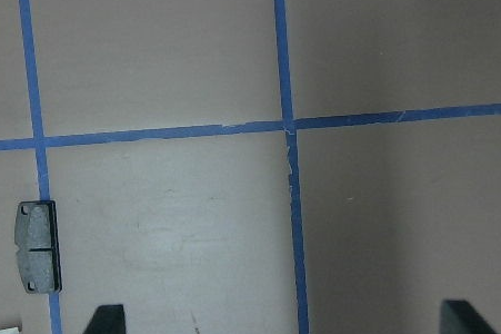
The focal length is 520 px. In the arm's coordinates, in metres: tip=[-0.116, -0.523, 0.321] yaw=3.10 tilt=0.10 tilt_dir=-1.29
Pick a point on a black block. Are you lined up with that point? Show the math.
Black block: pixel (37, 245)
Going straight down, the gripper lands at: (267, 182)
Gap right in the picture ≈ -0.221 m
Gap up in the picture ≈ -0.055 m
Picture right, in the arm's axes = (cos(yaw), sin(yaw)) = (cos(3.10), sin(3.10)) = (-0.999, 0.042)
Picture up, in the arm's axes = (-sin(yaw), cos(yaw)) = (-0.042, -0.999)
Move = gap right × picture right + gap up × picture up = -0.221 × (-0.999, 0.042) + (-0.055) × (-0.042, -0.999) = (0.223, 0.046) m
Goal = tip + move = (-0.116, -0.523) + (0.223, 0.046) = (0.107, -0.477) m
Distance to move = √(0.223² + 0.046²) = 0.228 m
Lined up (within 0.02 m)? 0.228 ≥ 0.02, so no
